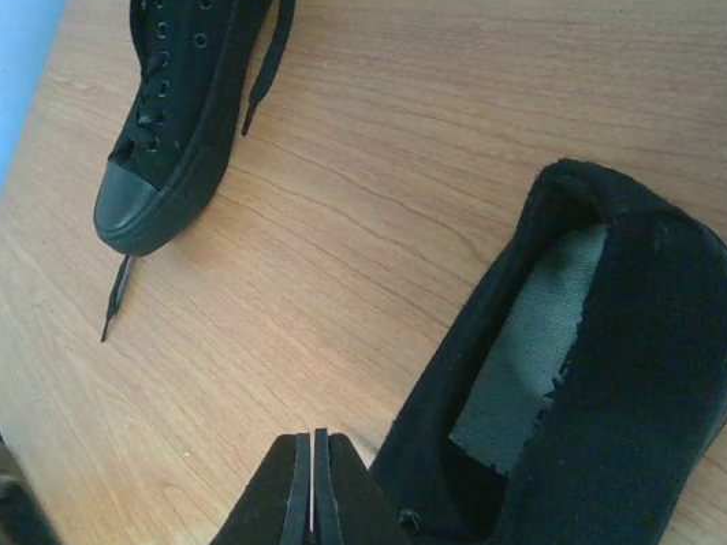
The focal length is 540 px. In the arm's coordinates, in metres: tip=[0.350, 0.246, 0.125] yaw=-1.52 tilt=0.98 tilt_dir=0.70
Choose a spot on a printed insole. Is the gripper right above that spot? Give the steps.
Printed insole: at (510, 395)
Going straight down, the gripper lands at: (515, 446)
Offset right in the picture ≈ 0.000 m
Offset up in the picture ≈ 0.014 m
Picture right, in the arm's axes = (cos(yaw), sin(yaw)) = (cos(-1.52), sin(-1.52)) = (0.051, -0.999)
Picture up, in the arm's axes = (-sin(yaw), cos(yaw)) = (0.999, 0.051)
Move = offset right × picture right + offset up × picture up = 0.000 × (0.051, -0.999) + 0.014 × (0.999, 0.051) = (0.014, 0.001) m
New position = tip + move = (0.350, 0.246) + (0.014, 0.001) = (0.364, 0.247) m
Distance to move = √(0.014² + 0.001²) = 0.014 m
Lined up (within 0.02 m)? 0.014 < 0.02, so yes
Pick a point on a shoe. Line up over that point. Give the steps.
Shoe: at (548, 436)
Going straight down, the gripper lands at: (515, 446)
Offset right in the picture ≈ 0.020 m
Offset up in the picture ≈ 0.003 m
Picture right, in the arm's axes = (cos(yaw), sin(yaw)) = (cos(-1.52), sin(-1.52)) = (0.051, -0.999)
Picture up, in the arm's axes = (-sin(yaw), cos(yaw)) = (0.999, 0.051)
Move = offset right × picture right + offset up × picture up = 0.020 × (0.051, -0.999) + 0.003 × (0.999, 0.051) = (0.004, -0.020) m
New position = tip + move = (0.350, 0.246) + (0.004, -0.020) = (0.354, 0.226) m
Distance to move = √(0.004² + (-0.020)²) = 0.02040 m
Already lined up (within 0.02 m)? 0.02040 ≥ 0.02, so no
